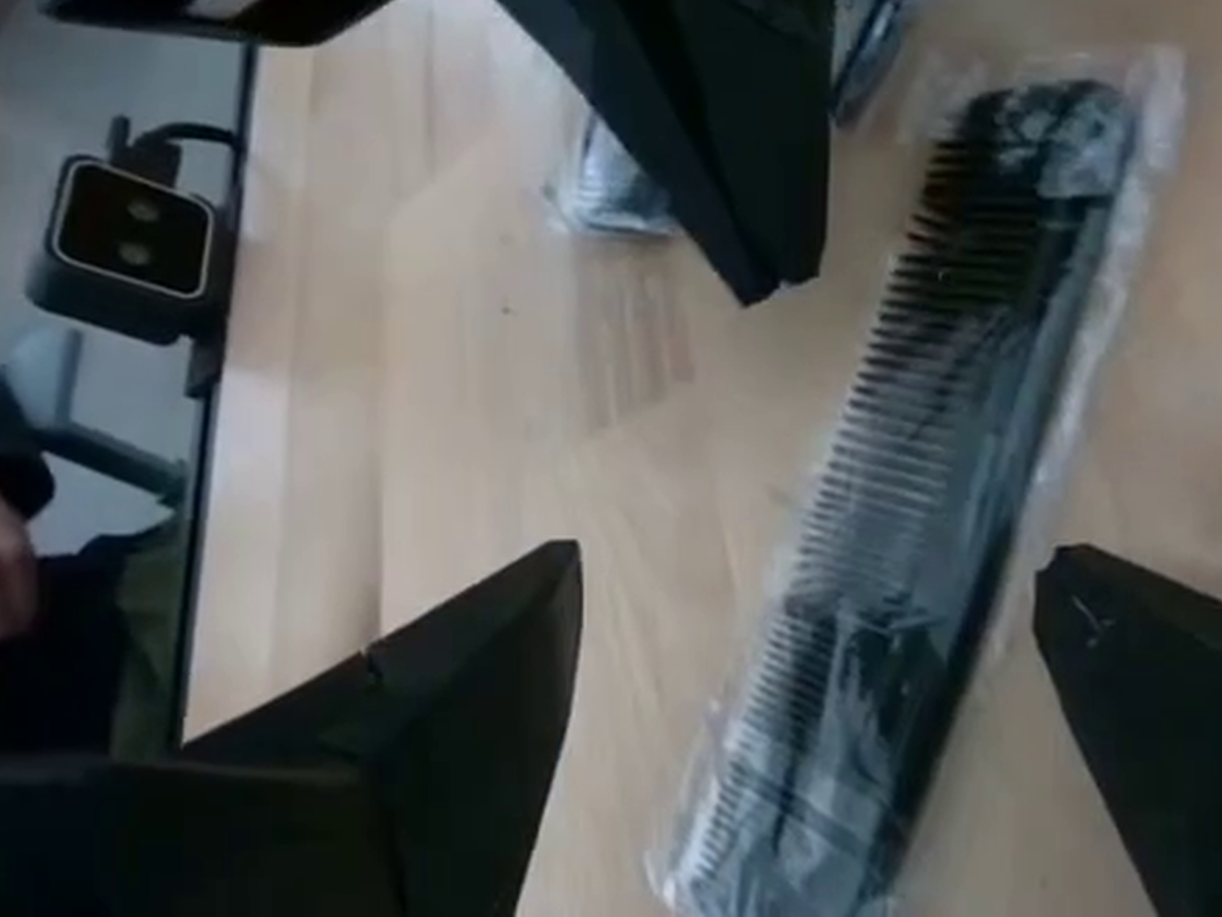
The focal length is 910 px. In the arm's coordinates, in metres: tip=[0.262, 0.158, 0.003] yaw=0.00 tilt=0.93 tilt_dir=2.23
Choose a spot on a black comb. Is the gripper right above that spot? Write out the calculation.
Black comb: pixel (801, 823)
Where the gripper would land: (849, 591)
Error right in the image ≈ -0.008 m
Error up in the image ≈ -0.028 m
Image right, in the arm's axes = (cos(yaw), sin(yaw)) = (cos(0.00), sin(0.00)) = (1.000, 0.000)
Image up, in the arm's axes = (-sin(yaw), cos(yaw)) = (0.000, 1.000)
Move = error right · image right + error up · image up = -0.008 · (1.000, 0.000) + (-0.028) · (0.000, 1.000) = (-0.008, -0.028) m
New position = tip + move = (0.262, 0.158) + (-0.008, -0.028) = (0.254, 0.130) m
Distance to move = √((-0.008)² + (-0.028)²) = 0.029 m
Lined up (within 0.02 m)? 0.029 ≥ 0.02, so no
